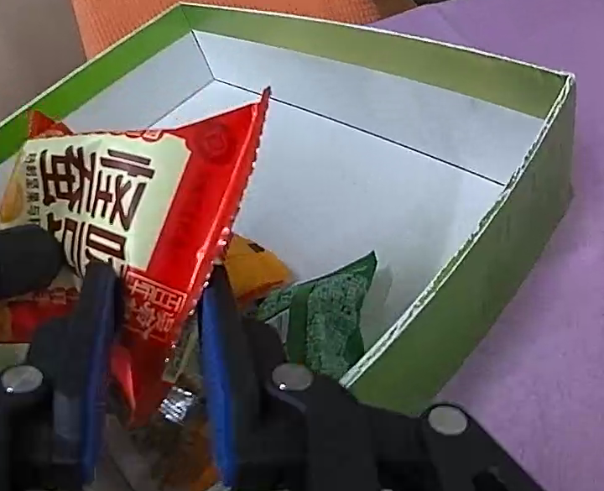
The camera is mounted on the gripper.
**Question:** Hey, which is nearer the camera, the surface at [133, 109] or the green packet seen at [330, 310]? Reply in plain English.
**Answer:** Pretty sure it's the green packet seen at [330, 310].

**Question:** Where along the depth axis is the surface at [574, 232], counting from the camera in mm? Reply in plain English.
**Answer:** Approximately 204 mm.

**Question:** Determine the distance from the green packet seen at [330, 310] to the surface at [526, 426]. [mm] Reply in plain English.
**Answer:** My estimate is 85 mm.

**Question:** Along the viewing direction, how far away is the surface at [173, 51] in mm? Reply in plain English.
**Answer:** The camera is 340 mm from the surface at [173, 51].

**Question:** Answer this for the image: the surface at [526, 426] closer to the camera than the surface at [244, 430]? Reply YES or NO.
**Answer:** NO

**Question:** I'd like to know the distance between the surface at [173, 51] and the surface at [133, 109]. [mm] Reply in plain English.
**Answer:** I'd say 51 mm.

**Question:** Is the surface at [480, 174] at less than 500 mm from the camera? Reply YES or NO.
**Answer:** YES

